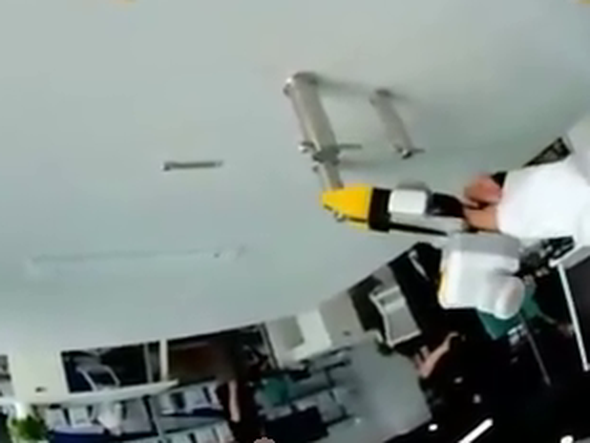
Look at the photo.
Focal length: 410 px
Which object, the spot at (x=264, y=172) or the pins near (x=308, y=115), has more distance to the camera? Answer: spot at (x=264, y=172)
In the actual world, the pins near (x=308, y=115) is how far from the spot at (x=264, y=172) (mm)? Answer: 136
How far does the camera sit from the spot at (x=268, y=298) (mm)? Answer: 913
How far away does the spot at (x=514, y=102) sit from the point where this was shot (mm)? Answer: 401
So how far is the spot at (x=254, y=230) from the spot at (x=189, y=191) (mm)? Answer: 145
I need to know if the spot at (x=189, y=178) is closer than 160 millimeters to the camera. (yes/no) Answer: No.
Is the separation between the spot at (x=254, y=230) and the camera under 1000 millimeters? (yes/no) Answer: Yes.
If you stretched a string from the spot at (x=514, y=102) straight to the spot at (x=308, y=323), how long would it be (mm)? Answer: 3646
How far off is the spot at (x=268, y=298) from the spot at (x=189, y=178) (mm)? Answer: 591
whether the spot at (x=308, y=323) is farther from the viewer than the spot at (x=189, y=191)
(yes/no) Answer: Yes.
